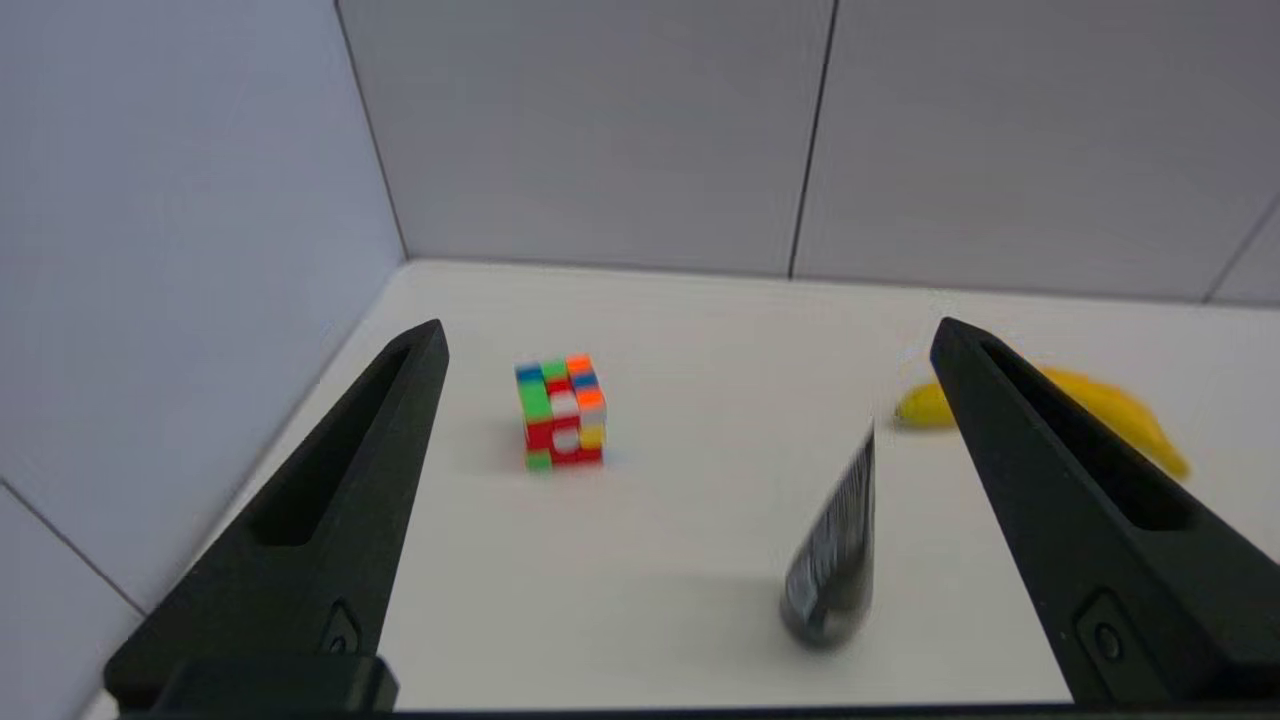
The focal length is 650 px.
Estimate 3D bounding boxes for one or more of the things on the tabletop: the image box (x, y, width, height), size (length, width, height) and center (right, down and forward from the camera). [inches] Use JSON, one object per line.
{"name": "colorful rubik's cube", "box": [515, 355, 91, 114], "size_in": [2.2, 2.0, 2.3], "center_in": [-2.2, 1.7, 18.4]}

